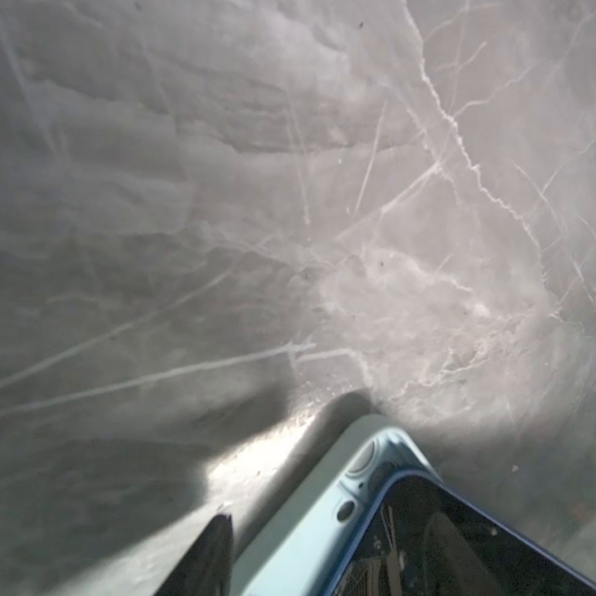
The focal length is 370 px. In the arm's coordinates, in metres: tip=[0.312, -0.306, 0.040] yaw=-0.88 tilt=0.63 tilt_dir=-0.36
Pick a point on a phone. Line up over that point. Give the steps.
Phone: at (440, 582)
Going straight down, the gripper lands at: (279, 484)
Offset right in the image ≈ 0.012 m
Offset up in the image ≈ 0.002 m
Image right, in the arm's axes = (cos(yaw), sin(yaw)) = (cos(-0.88), sin(-0.88)) = (0.637, -0.771)
Image up, in the arm's axes = (-sin(yaw), cos(yaw)) = (0.771, 0.637)
Move = offset right * image right + offset up * image up = 0.012 * (0.637, -0.771) + 0.002 * (0.771, 0.637) = (0.009, -0.008) m
Target = tip + move = (0.312, -0.306) + (0.009, -0.008) = (0.321, -0.314) m
Length of the move = sqrt(0.009^2 + (-0.008)^2) = 0.012 m
Lined up before moving (within 0.02 m)? 0.012 < 0.02, so yes
